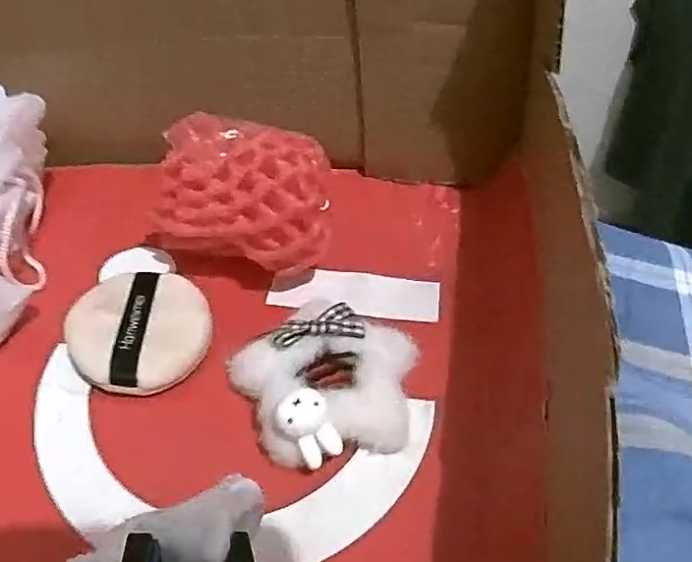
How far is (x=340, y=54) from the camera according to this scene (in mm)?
242

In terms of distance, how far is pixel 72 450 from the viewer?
0.177 metres

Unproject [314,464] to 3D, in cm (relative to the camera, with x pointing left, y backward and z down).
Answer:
(0.8, -16.9, 5.2)

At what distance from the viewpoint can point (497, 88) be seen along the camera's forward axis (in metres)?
0.239

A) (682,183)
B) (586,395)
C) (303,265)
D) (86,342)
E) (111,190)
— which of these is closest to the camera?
(586,395)

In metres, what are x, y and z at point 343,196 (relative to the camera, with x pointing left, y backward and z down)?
(0.000, -0.270, -0.037)

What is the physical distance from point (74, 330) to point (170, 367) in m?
0.040

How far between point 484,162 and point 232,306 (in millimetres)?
128

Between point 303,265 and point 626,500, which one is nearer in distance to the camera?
point 626,500

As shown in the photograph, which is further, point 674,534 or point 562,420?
point 674,534

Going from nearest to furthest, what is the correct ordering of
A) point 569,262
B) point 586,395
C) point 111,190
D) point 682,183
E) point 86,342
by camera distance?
point 586,395
point 569,262
point 86,342
point 111,190
point 682,183

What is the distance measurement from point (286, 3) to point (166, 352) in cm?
14.7

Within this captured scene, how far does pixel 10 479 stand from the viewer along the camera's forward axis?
16.9 centimetres

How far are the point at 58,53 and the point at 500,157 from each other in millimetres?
206

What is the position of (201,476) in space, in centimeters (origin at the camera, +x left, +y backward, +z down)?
(4.3, -17.4, 5.9)

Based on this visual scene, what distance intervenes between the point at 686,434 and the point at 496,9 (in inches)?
6.55

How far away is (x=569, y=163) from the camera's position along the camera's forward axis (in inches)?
6.37

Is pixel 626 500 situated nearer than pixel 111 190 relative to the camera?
Yes

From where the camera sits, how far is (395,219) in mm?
261

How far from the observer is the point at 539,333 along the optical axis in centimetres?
17.6

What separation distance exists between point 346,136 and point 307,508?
16.5 cm

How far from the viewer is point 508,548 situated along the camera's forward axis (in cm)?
13.9

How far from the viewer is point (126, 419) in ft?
0.616
